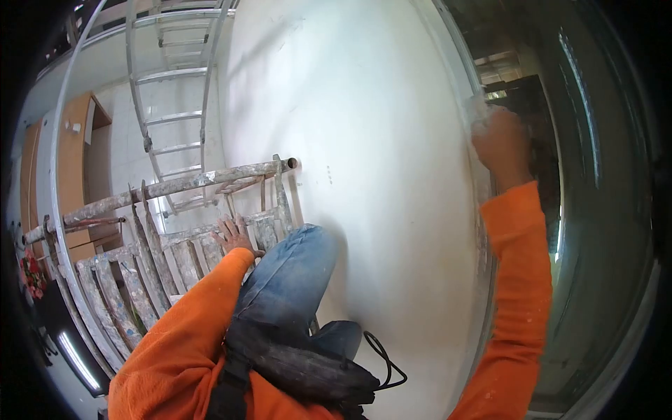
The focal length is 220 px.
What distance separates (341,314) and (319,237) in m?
0.462

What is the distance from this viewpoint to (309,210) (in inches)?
32.48

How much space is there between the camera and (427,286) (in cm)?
46.6

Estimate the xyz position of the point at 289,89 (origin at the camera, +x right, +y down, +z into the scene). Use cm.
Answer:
(-18.5, -45.4, 71.1)

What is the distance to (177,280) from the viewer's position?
0.496 meters

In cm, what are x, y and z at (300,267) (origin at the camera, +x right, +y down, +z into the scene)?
(-8.2, 12.7, 45.9)

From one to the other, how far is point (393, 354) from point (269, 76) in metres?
1.226

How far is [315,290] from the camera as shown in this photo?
46.0cm

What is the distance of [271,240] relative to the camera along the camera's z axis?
683mm

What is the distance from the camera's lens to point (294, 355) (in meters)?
0.254

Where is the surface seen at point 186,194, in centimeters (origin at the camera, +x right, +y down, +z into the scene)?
(-137.0, -13.1, 160.1)

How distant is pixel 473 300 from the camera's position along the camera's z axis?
1.241 ft

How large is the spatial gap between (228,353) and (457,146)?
0.486 meters

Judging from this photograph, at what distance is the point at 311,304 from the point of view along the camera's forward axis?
44.5cm

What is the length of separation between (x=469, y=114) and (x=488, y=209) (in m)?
0.191

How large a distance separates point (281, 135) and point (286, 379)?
32.50 inches

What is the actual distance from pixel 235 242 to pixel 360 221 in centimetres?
37.5

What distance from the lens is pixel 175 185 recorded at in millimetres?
480
